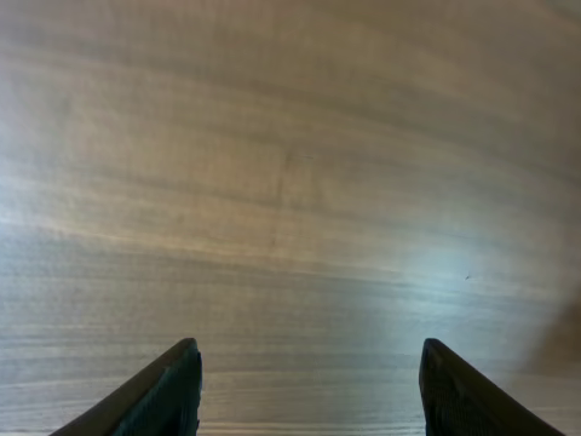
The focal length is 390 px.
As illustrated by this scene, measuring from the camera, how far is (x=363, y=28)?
385 mm

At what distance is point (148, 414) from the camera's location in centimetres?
6.8

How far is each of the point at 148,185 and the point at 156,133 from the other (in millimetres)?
41

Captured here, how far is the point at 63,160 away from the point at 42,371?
0.141m

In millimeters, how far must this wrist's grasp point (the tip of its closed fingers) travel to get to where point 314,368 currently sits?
250

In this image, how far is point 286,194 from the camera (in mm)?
337

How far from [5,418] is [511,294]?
45.1 cm

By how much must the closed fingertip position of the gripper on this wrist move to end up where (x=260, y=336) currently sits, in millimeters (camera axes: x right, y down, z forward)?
(-28, 60, 220)

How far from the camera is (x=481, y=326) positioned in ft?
1.294

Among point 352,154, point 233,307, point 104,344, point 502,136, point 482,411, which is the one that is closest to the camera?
point 482,411

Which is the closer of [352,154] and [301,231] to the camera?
[301,231]

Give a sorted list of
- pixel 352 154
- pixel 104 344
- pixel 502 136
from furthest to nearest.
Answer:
1. pixel 502 136
2. pixel 352 154
3. pixel 104 344

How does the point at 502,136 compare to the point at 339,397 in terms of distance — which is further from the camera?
the point at 502,136

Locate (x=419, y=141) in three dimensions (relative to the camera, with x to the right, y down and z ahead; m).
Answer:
(0.132, -0.078, 0.393)

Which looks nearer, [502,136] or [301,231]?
[301,231]

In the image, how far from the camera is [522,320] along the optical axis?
0.416 metres

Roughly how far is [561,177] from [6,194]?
1.837ft

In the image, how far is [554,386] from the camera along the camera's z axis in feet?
1.386

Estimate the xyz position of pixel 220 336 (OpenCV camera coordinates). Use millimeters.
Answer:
(-53, 90, 304)

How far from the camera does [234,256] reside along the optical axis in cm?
31.5

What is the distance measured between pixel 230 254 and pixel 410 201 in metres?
0.184

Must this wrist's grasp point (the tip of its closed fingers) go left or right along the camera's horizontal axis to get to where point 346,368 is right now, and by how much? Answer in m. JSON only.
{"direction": "right", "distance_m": 0.044}

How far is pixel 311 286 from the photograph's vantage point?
0.335m

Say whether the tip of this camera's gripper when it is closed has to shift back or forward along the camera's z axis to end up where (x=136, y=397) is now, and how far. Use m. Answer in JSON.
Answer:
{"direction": "back", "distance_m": 0.029}

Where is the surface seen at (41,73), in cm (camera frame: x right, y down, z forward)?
(-17.4, -10.1, 28.4)

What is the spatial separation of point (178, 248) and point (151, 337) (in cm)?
6.6

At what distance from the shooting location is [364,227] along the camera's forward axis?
14.14 inches
